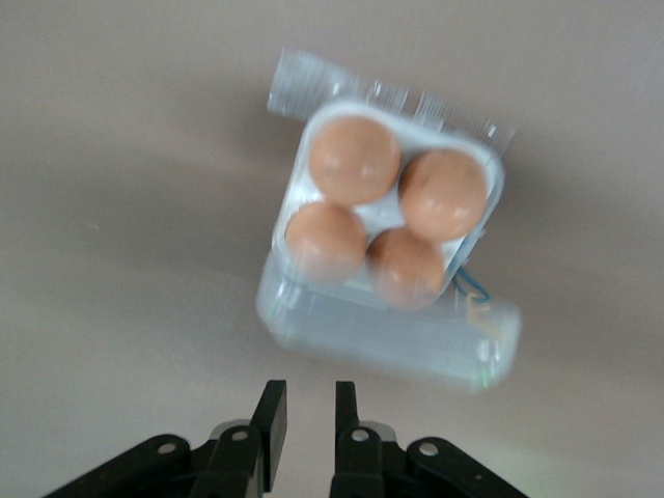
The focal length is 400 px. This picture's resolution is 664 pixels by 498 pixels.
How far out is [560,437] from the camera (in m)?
0.36

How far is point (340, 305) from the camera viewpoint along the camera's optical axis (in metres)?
0.24

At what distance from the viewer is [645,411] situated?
343mm

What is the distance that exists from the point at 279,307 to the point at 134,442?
0.806ft

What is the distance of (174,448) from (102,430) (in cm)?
30.8

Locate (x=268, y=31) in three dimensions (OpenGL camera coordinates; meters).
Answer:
(-0.033, 0.108, -0.194)

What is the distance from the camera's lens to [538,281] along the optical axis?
27.2cm

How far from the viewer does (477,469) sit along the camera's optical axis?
0.10 m

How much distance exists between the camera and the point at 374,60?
0.661 ft

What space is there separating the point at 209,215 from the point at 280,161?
0.06 metres

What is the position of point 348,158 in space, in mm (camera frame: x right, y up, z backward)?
(6, 42, -178)

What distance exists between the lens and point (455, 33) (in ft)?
0.64

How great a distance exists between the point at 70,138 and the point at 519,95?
0.24 metres

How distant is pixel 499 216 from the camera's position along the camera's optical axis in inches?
9.69

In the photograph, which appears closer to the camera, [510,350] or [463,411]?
[510,350]

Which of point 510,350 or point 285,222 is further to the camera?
point 510,350

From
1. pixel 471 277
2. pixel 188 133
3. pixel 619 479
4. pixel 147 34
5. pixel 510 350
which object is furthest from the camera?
pixel 619 479
